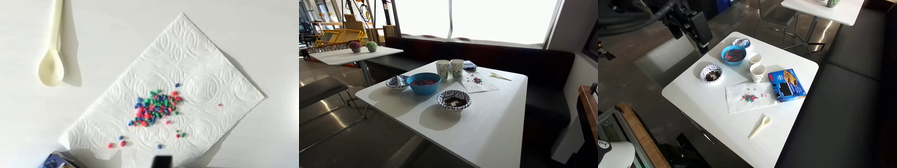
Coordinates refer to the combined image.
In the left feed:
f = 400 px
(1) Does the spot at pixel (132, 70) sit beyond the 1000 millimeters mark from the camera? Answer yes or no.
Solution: no
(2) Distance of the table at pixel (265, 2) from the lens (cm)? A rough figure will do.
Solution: 57 centimeters
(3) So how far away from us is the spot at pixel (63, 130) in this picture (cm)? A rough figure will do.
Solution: 65 centimeters
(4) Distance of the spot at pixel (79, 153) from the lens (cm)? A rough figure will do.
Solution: 66 centimeters
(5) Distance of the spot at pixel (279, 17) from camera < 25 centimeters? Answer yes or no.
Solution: no
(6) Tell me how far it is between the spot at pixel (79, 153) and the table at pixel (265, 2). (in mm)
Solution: 370 millimeters
